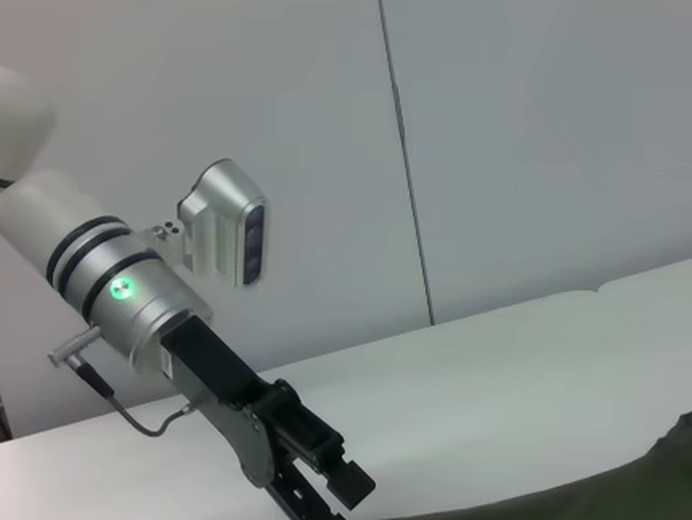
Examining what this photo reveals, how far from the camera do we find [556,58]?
3.019 feet

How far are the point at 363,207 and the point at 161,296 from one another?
0.40 m

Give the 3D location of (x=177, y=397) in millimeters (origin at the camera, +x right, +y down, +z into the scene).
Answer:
(-149, 122, 869)

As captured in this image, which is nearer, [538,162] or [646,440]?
[646,440]

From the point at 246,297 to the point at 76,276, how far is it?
14.59 inches

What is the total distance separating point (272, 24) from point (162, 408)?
344mm

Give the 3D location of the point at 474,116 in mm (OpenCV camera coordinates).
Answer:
(121, -136, 914)

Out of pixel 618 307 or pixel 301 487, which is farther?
pixel 618 307

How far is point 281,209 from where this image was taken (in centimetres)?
89.2

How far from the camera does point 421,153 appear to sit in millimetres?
910

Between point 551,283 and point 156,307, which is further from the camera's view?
point 551,283

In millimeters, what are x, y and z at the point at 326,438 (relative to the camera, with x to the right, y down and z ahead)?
(-10, 94, 508)

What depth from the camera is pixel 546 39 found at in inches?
35.95

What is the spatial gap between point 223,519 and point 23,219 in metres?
0.23

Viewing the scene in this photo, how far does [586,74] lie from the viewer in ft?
3.06

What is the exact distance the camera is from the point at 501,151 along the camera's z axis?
930 mm

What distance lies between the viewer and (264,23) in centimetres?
84.8

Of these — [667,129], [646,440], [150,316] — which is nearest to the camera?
[150,316]

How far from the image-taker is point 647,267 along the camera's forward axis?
100.2cm

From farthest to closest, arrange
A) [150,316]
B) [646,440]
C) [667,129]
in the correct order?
1. [667,129]
2. [646,440]
3. [150,316]

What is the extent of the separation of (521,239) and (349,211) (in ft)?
0.59

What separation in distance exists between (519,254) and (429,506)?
410 mm

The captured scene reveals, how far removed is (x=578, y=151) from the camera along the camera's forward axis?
3.116 feet
